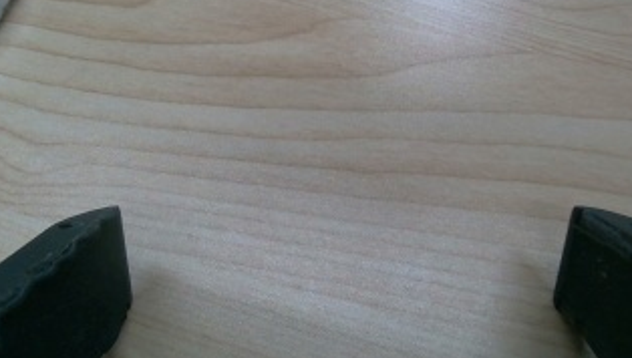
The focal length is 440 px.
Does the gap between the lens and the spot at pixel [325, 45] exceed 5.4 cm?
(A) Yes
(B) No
(A)
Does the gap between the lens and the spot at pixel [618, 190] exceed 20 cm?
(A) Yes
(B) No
(B)
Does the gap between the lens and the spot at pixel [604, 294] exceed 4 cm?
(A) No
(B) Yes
(B)
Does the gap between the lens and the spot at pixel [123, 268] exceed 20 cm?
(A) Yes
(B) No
(B)
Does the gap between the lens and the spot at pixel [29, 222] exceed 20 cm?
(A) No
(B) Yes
(A)
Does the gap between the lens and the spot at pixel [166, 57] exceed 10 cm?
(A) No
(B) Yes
(B)
